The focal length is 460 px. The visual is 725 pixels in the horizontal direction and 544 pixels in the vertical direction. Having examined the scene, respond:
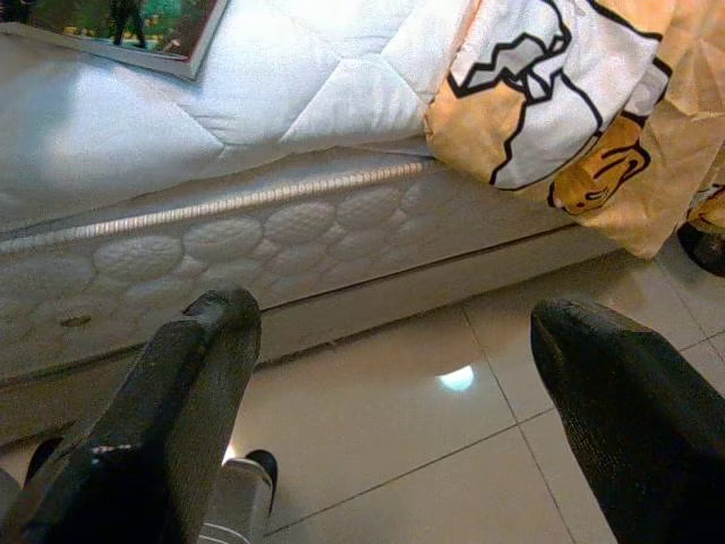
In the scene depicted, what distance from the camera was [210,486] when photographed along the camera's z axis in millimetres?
75

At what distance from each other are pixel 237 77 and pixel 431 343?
0.656 meters

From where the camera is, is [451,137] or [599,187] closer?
[451,137]

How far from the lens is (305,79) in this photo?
0.350 metres

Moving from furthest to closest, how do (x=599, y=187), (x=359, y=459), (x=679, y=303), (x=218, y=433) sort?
(x=679, y=303) > (x=359, y=459) > (x=599, y=187) > (x=218, y=433)

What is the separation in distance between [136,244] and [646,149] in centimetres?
54.1

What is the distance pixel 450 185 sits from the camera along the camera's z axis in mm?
473

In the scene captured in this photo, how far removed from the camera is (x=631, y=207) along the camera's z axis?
1.912ft

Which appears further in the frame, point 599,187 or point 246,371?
point 599,187

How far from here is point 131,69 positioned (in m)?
0.309

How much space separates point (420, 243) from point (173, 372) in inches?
19.93

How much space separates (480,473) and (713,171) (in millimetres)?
592

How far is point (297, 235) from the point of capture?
437mm

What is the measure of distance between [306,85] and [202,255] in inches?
6.78

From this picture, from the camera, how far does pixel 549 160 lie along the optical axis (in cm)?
44.1

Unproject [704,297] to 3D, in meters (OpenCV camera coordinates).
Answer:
(0.784, 0.060, 1.043)

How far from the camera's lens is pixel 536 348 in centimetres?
10.3

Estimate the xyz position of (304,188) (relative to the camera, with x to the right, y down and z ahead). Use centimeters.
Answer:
(-4.9, -7.1, 39.6)

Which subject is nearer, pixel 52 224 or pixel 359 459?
pixel 52 224

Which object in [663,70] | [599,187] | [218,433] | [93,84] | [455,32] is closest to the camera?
[218,433]

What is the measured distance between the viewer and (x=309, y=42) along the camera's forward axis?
13.84 inches

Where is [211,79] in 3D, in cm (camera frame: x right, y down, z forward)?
(-10.7, -13.6, 32.6)

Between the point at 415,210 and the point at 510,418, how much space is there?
542 millimetres
